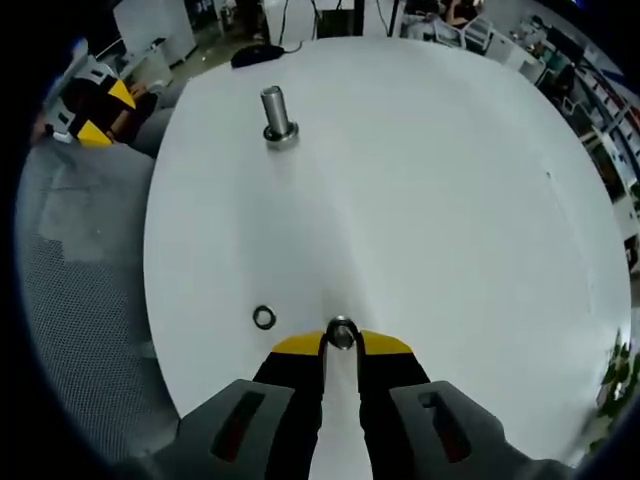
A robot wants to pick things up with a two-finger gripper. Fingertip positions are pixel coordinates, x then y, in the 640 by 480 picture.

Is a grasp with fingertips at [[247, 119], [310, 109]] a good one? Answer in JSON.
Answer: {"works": true}

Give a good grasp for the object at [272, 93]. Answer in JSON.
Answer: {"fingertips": [[256, 110], [304, 119]]}

